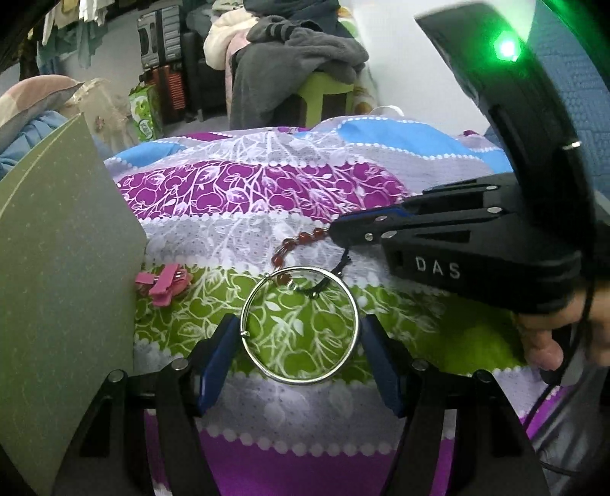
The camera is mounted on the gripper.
**I'd like the distance from the camera to the surface at x=395, y=298.**
approx. 0.144 m

**I'd like the distance from the camera to the surface at x=406, y=338.**
approx. 0.128 m

**I'd like the distance from the camera to the surface at x=235, y=73.**
approx. 0.579 m

